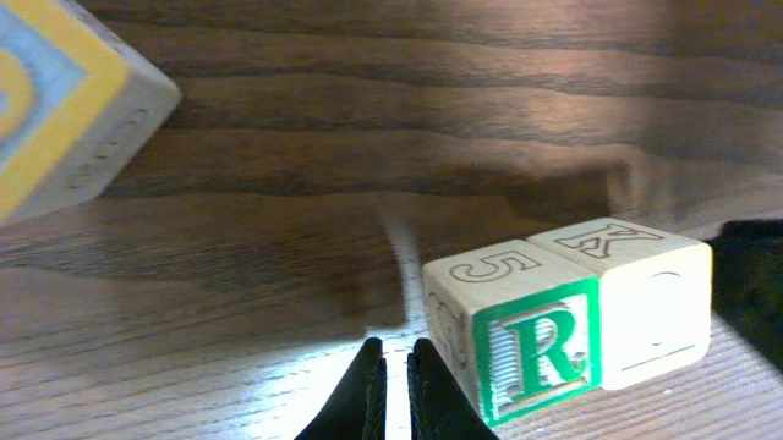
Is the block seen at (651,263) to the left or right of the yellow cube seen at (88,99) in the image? right
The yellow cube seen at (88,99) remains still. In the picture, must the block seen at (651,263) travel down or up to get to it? up
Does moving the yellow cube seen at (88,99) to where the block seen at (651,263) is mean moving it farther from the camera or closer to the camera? farther
